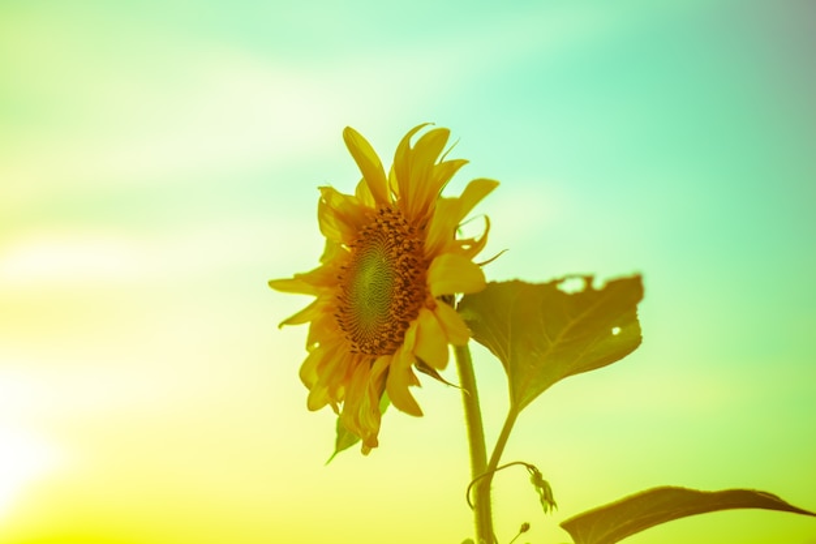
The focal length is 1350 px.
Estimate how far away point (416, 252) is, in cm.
71.2
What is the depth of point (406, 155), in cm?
71.6
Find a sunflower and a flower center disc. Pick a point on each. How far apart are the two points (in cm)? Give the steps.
Sunflower: at (386, 281), depth ≈ 72.3 cm
Flower center disc: at (382, 285), depth ≈ 72.4 cm
Offset across the image ≈ 0.3 cm
Depth offset = 72.4 − 72.3 = 0.1 cm
Total distance = √(offset across the image² + depth offset²) = √(0.3² + 0.1²) = 0.3 cm
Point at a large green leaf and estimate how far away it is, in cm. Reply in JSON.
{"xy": [553, 329], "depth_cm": 66.5}
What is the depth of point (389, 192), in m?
0.74
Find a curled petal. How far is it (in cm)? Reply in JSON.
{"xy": [368, 165], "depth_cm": 74.2}
